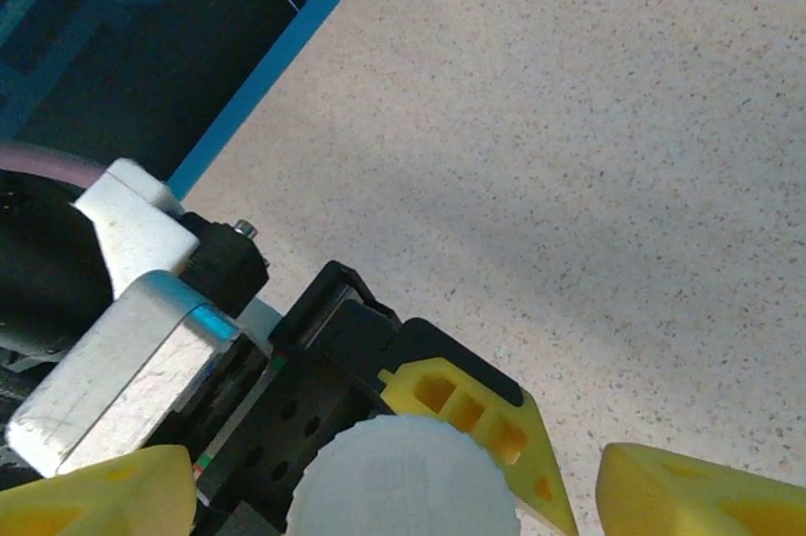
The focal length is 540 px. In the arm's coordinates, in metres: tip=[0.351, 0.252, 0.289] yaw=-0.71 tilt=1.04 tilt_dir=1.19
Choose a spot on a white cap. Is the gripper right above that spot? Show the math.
White cap: pixel (404, 513)
Going straight down, the gripper lands at: (396, 472)
Offset right in the image: about 0.000 m
Offset up in the image: about -0.006 m
Image right, in the arm's axes = (cos(yaw), sin(yaw)) = (cos(-0.71), sin(-0.71)) = (0.758, -0.652)
Image up, in the arm's axes = (-sin(yaw), cos(yaw)) = (0.652, 0.758)
Move = offset right * image right + offset up * image up = 0.000 * (0.758, -0.652) + (-0.006) * (0.652, 0.758) = (-0.004, -0.005) m
Target = tip + move = (0.351, 0.252) + (-0.004, -0.005) = (0.347, 0.247) m
Distance to move = sqrt((-0.004)^2 + (-0.005)^2) = 0.006 m
Lined up (within 0.02 m)? 0.006 < 0.02, so yes
